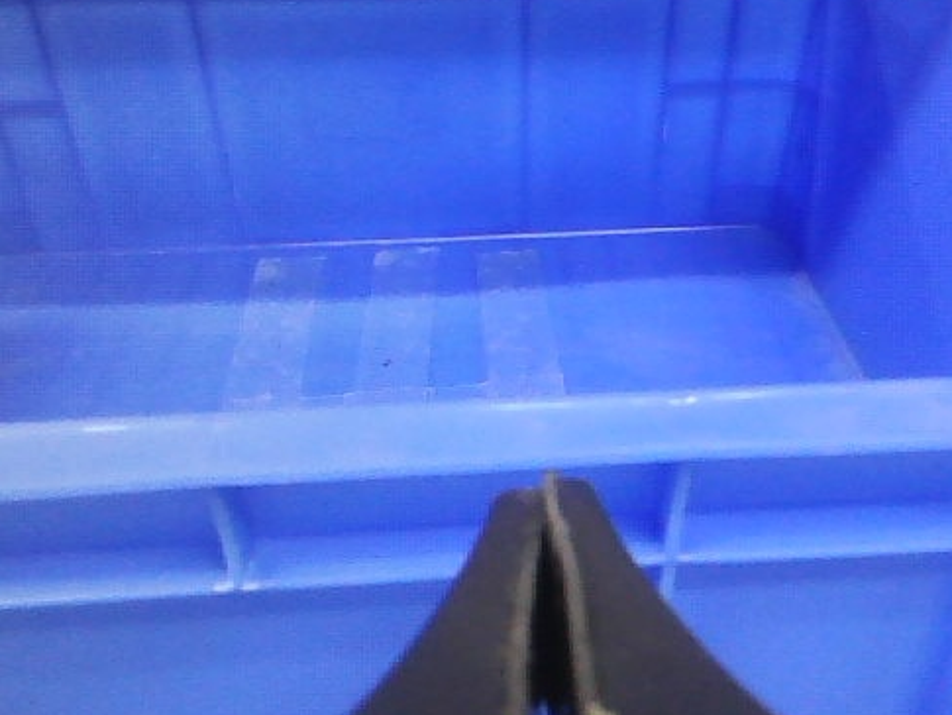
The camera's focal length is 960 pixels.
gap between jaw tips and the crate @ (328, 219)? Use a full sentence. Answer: Distance from the claw tips to the crate @ (328, 219) is estimated at 14.0 inches.
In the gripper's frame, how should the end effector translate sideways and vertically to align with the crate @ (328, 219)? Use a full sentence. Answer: The in-plane displacement from the gripper axis to the crate @ (328, 219) amounts to 3.7 inches to the left and 2.1 inches down.
